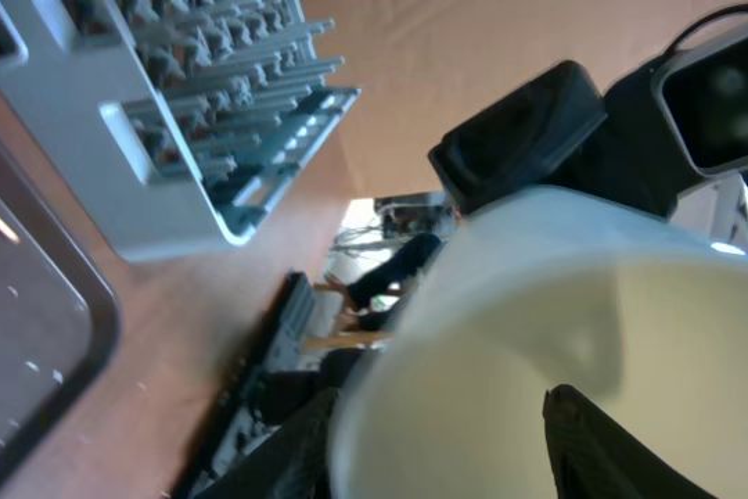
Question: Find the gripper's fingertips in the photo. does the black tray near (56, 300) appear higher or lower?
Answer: Higher

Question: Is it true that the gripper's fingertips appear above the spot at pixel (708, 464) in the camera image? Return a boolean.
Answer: True

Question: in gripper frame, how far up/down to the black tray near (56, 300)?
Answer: Down 9.8cm

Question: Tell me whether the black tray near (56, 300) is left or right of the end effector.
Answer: left

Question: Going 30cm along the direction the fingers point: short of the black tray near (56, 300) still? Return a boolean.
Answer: False

